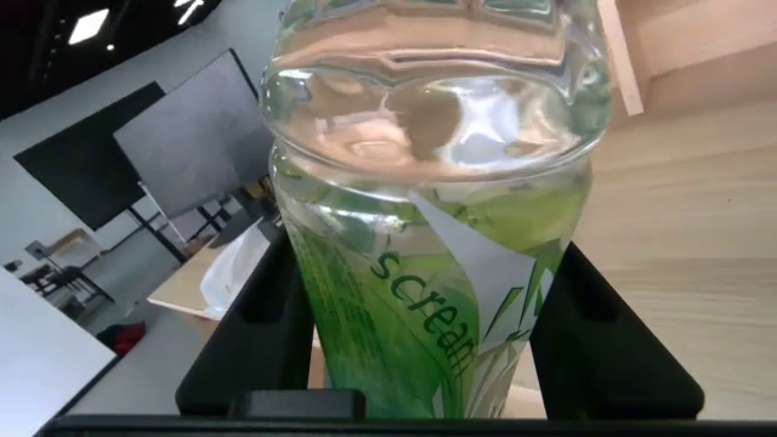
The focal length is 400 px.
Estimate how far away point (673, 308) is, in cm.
30.1
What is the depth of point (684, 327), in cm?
28.7
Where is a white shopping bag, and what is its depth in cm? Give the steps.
Position in the image: (233, 266)
Edges: (208, 304), (258, 228)
Apparent size = sqrt((258 - 208)^2 + (304 - 228)^2) = 91 px
Real size: about 16.1 cm
Distance = focal length * real size / apparent size = 400 * 16.1 / 91 = 70.8 cm
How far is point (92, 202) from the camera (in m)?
3.372
